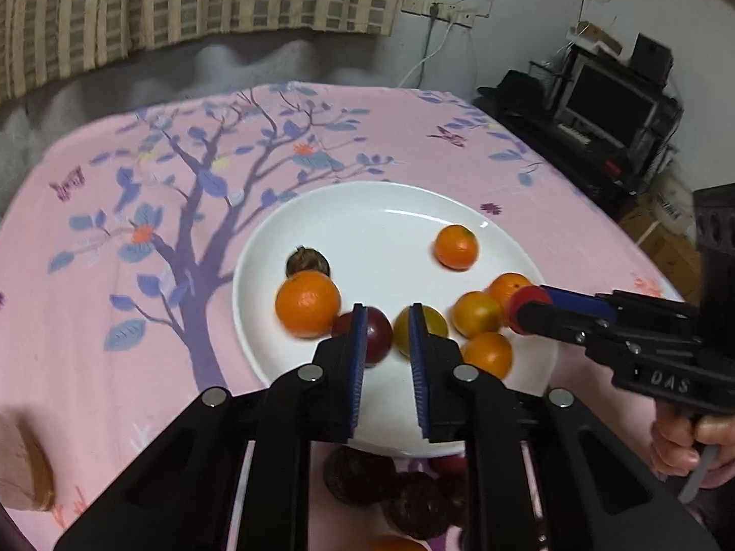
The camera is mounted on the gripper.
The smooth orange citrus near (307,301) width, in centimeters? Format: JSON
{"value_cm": 4.1}

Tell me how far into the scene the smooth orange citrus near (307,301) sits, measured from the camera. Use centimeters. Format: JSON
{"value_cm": 18.8}

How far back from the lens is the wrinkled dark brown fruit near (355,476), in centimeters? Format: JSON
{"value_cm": 13.6}

